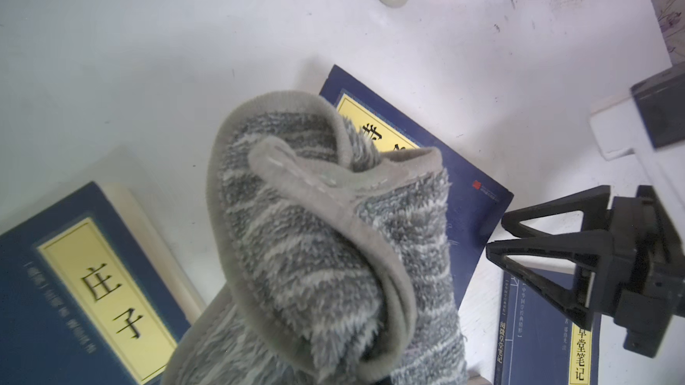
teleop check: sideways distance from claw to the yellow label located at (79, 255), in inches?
Roughly 6.1 in to the left for the yellow label located at (79, 255).
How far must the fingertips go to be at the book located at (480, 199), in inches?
Roughly 7.3 in.
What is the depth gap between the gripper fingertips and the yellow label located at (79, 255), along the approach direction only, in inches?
The yellow label located at (79, 255): 2.1 in.
